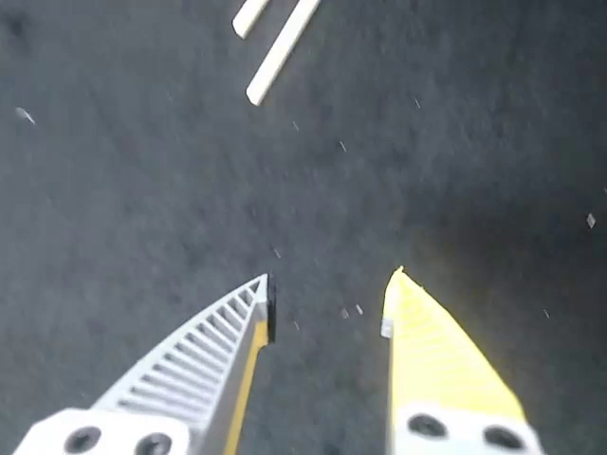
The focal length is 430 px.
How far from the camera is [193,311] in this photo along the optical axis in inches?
9.25

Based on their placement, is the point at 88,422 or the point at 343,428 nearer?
the point at 88,422

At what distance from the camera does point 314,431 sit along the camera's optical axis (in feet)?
0.73

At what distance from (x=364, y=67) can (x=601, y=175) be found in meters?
0.12

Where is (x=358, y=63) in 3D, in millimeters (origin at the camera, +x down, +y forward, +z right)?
(-80, 210, 27)

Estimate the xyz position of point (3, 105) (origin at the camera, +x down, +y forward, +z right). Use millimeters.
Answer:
(-69, 242, -169)

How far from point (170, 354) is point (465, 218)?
156 mm

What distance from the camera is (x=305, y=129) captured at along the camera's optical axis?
215 millimetres

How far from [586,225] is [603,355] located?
0.06 metres

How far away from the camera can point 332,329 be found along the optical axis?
0.721 feet

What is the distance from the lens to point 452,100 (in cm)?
20.3

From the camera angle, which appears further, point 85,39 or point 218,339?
point 85,39

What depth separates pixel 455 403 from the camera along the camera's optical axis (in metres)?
0.08

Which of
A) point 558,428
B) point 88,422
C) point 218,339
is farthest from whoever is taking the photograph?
point 558,428

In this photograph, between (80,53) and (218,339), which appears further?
(80,53)

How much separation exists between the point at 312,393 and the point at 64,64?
0.726 feet

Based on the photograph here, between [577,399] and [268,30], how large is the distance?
0.23 meters

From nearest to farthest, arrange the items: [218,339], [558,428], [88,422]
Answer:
1. [88,422]
2. [218,339]
3. [558,428]

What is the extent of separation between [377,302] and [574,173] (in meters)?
0.11

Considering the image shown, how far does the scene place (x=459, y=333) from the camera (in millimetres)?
103

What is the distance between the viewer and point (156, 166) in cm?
22.9

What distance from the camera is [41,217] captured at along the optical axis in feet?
0.80

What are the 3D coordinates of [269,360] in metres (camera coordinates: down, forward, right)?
(0.071, 0.229, -0.018)
